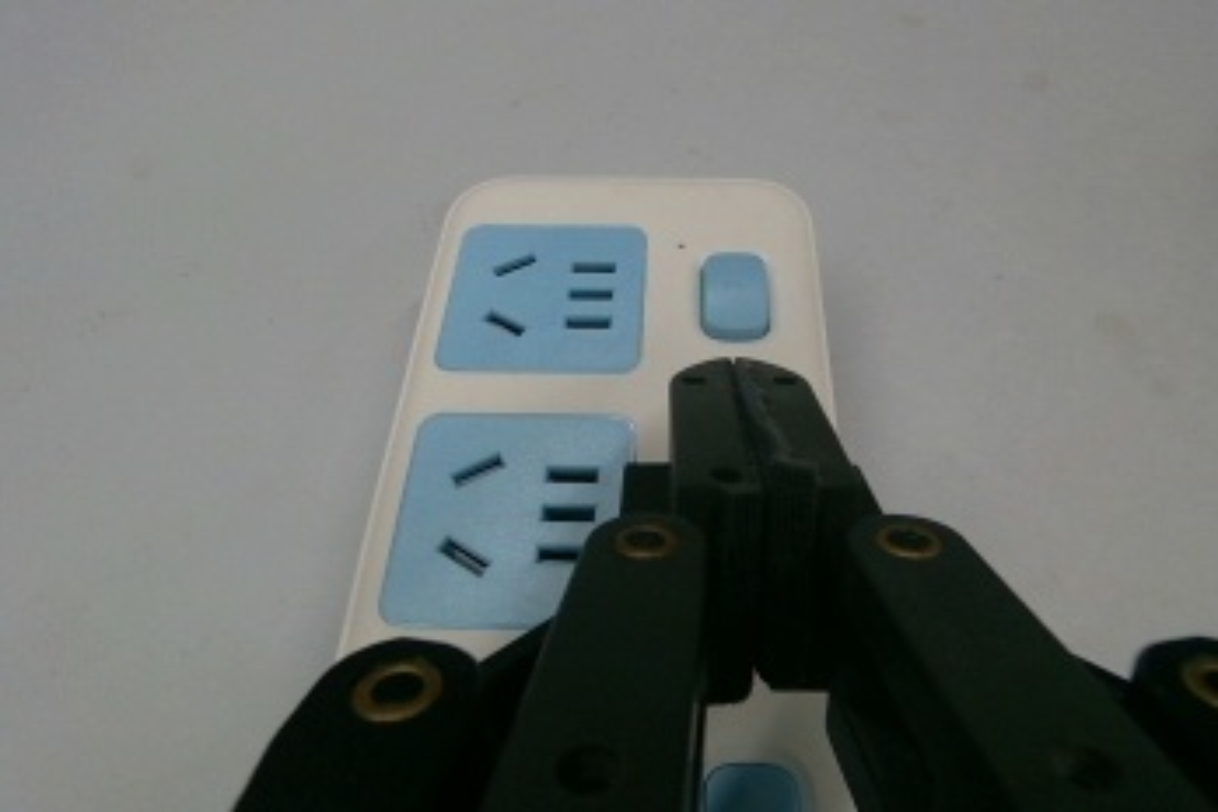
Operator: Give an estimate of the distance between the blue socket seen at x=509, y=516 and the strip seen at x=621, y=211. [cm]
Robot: I get 6.4 centimetres.
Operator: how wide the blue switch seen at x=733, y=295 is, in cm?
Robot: Approximately 1.1 centimetres.
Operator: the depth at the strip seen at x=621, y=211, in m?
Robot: Around 0.143 metres.
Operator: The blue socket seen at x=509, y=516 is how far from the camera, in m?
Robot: The camera is 0.110 metres from the blue socket seen at x=509, y=516.
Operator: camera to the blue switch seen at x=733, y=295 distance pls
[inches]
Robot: It's about 5.1 inches away.
